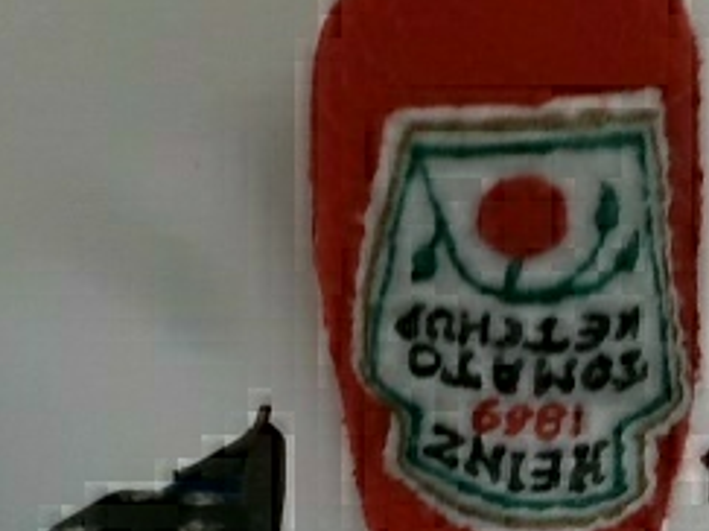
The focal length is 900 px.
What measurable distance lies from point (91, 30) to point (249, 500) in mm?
111

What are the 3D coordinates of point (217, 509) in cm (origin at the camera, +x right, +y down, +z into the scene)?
(-1.8, 3.3, 12.0)

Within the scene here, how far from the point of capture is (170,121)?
0.620ft

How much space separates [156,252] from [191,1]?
0.174ft

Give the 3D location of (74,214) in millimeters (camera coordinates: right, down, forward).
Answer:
(-59, -11, 187)

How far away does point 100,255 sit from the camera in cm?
18.7

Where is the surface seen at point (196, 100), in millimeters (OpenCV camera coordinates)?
(-33, -35, 189)

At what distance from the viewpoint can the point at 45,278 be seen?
18.6 centimetres

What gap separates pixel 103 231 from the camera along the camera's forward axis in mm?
187

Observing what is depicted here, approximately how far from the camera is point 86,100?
7.37 inches

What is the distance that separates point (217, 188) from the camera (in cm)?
19.1

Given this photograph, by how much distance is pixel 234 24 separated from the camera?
0.189 metres

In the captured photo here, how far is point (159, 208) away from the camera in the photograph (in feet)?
0.620

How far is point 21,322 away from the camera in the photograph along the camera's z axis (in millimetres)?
187
